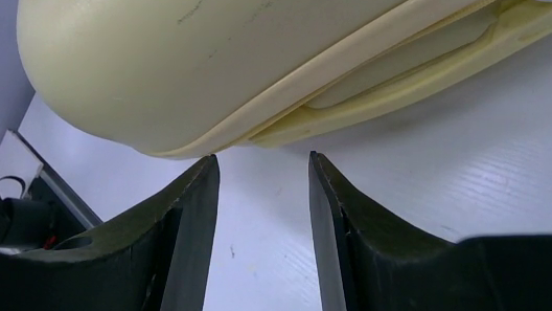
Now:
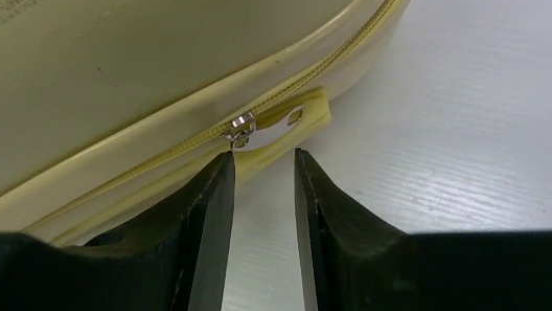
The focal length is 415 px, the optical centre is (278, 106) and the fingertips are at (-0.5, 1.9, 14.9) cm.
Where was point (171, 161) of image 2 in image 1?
[477, 12]
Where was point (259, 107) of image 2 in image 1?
out of view
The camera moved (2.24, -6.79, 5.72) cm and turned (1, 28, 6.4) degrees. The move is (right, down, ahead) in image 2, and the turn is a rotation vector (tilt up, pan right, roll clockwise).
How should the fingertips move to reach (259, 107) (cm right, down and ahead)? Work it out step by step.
In image 1: out of view, so can't triangulate
Estimated depth: about 14.3 cm
Right of the camera = (x - centre x) * depth / focal length = (259 - 278) * 14.3 / 415 = -0.7 cm
Down from the camera = (y - centre y) * depth / focal length = (107 - 106) * 14.3 / 415 = 0.0 cm
Offset = (right, down, depth) - fingertips = (-0.7, 0.0, 14.3) - (-0.5, 1.9, 14.9) = (-0.2, -1.9, -0.6) cm
Would the fingertips close on that exact spot? maybe
